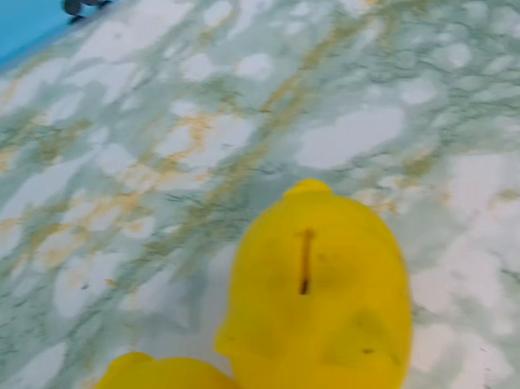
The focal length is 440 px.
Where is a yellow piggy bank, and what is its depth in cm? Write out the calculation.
Location: (313, 339)
Opposite edges: (239, 385), (396, 244)
Span in pixels = √((396 − 239)² + (385 − 244)²) = 211 px
Real span ≈ 9.9 cm
Distance from the camera = focal length × real span / span in pixels = 440 × 9.9 / 211 = 20.6 cm
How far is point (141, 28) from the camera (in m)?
0.432
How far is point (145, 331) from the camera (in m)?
0.318
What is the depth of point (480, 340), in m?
0.266
